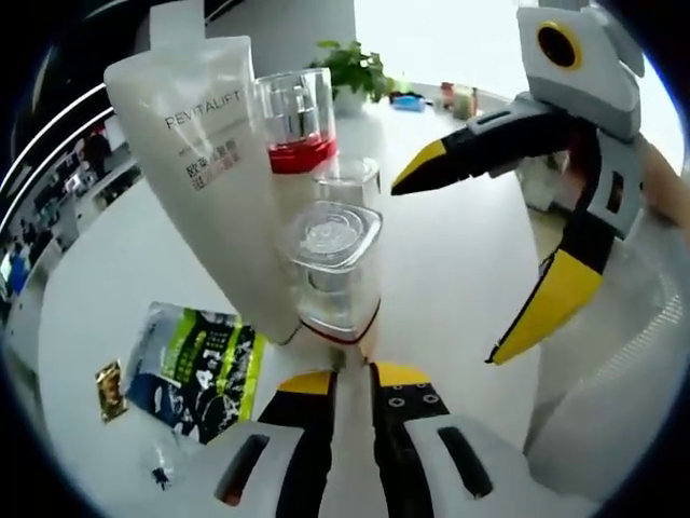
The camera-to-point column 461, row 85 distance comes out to 72.5 centimetres.
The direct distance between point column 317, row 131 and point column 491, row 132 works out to 10.4 centimetres.
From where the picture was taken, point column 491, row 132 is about 10.5 centimetres away.
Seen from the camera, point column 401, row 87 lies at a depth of 114.1 centimetres.
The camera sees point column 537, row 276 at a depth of 19.1 centimetres.
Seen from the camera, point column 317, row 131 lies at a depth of 10.2 centimetres.
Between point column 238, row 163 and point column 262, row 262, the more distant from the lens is point column 262, row 262.
